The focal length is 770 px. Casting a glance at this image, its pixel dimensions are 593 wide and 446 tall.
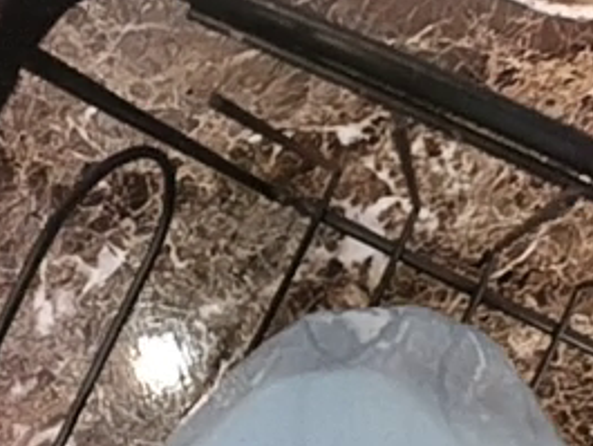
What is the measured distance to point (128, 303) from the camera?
25.8 cm

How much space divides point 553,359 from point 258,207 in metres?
0.108

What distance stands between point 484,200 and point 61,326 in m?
0.151

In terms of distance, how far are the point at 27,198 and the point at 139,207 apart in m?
0.045

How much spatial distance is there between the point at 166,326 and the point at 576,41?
16.7 cm

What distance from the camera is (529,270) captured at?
0.772ft

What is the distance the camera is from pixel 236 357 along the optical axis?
0.821ft

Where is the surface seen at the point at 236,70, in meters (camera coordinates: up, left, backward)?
(0.052, 0.021, -0.258)

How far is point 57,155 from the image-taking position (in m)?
0.268

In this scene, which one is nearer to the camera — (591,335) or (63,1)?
(63,1)

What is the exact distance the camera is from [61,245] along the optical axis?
10.41 inches

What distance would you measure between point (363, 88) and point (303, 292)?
151 mm

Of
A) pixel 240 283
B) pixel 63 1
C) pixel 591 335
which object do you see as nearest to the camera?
pixel 63 1

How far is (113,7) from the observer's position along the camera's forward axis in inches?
10.58

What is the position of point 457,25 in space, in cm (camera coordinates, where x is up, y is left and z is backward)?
(6.5, -5.3, -24.6)

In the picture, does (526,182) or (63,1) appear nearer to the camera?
(63,1)

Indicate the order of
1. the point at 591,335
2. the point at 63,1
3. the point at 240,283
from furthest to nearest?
1. the point at 240,283
2. the point at 591,335
3. the point at 63,1

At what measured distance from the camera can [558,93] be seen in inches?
9.40

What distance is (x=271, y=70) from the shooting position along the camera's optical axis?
0.257 metres

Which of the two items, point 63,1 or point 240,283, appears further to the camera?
point 240,283

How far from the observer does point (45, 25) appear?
114mm

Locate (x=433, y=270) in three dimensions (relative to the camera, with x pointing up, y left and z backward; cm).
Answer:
(-1.5, -4.3, -24.1)

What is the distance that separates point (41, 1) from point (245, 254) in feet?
0.502
